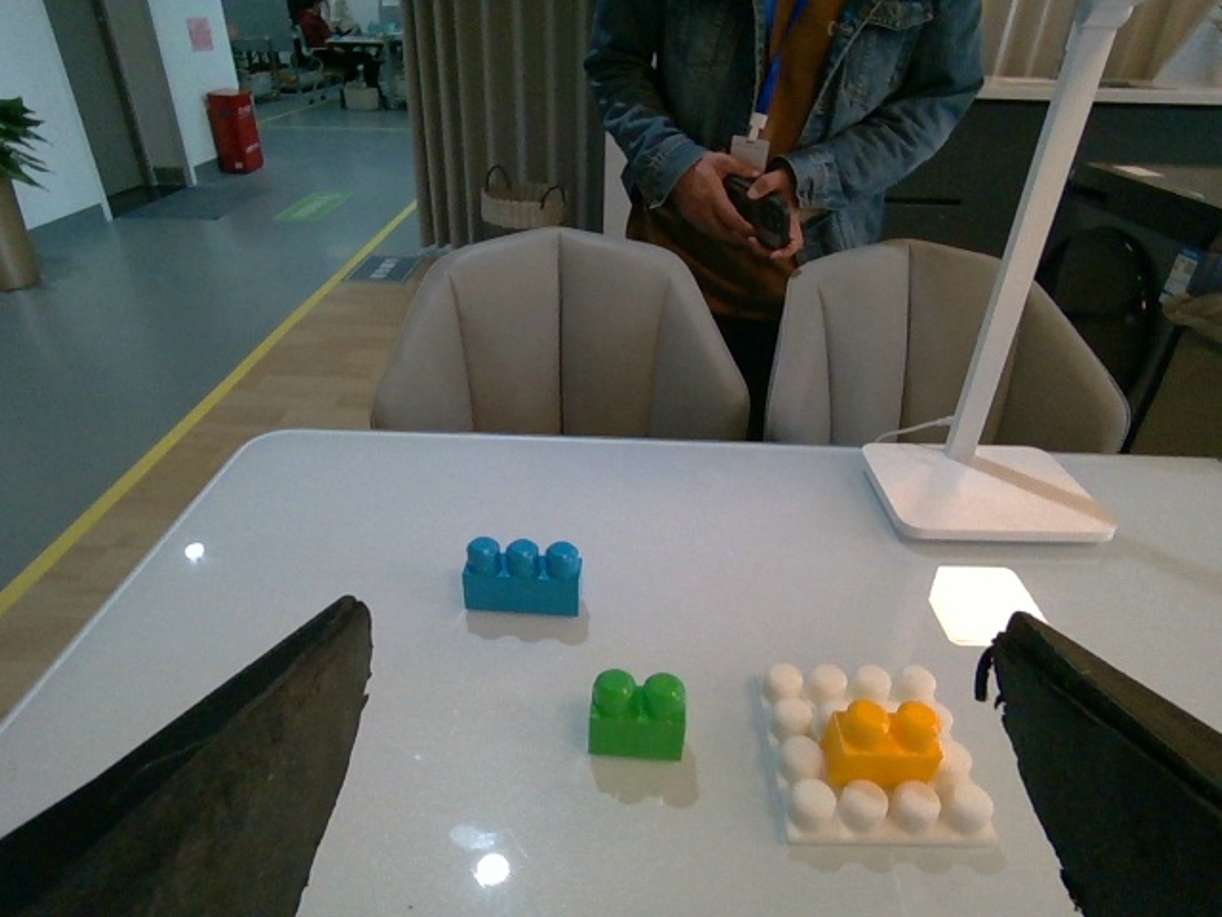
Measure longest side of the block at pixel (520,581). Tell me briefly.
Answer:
Somewhere around 9.5cm.
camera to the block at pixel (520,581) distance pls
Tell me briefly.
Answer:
61.5cm.
